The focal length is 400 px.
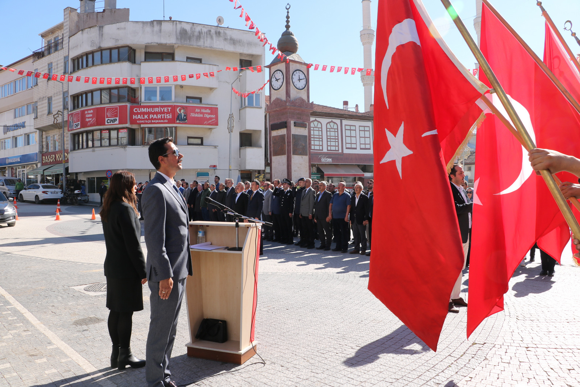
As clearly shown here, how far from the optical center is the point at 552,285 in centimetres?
687

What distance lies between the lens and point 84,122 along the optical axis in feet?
115

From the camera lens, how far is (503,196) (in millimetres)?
3146

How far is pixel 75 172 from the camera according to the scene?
123 ft

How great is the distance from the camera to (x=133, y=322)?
16.6 feet

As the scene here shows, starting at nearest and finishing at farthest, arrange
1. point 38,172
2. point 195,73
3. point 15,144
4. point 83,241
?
1. point 83,241
2. point 195,73
3. point 38,172
4. point 15,144

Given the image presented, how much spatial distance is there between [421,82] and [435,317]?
1.54 metres

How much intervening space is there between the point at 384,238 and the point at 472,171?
44869 millimetres

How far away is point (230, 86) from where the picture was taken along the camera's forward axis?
3594 cm

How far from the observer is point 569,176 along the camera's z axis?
329 cm

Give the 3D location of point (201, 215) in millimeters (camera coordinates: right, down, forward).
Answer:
(-3714, 908, 16734)

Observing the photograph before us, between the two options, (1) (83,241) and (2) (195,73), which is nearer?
(1) (83,241)

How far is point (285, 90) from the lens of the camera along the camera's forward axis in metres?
18.9

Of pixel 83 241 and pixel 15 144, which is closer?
pixel 83 241

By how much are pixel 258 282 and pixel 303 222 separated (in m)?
5.30

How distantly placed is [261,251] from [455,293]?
5.91 meters

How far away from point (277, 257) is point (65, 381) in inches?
267

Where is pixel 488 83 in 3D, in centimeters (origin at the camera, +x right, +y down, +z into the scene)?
(164, -91, 332)

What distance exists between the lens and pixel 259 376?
11.6 feet

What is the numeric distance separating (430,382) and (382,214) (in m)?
1.66

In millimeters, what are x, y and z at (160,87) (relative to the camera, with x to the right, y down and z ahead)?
(-11039, -9016, 34156)

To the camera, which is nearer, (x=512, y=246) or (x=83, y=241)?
(x=512, y=246)

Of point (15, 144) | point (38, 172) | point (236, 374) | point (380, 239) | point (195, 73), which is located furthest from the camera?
point (15, 144)
